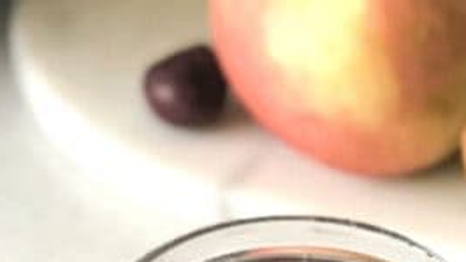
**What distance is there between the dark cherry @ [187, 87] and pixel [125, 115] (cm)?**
3.1

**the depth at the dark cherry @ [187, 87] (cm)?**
76.1

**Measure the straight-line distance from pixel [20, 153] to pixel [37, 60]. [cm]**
4.1

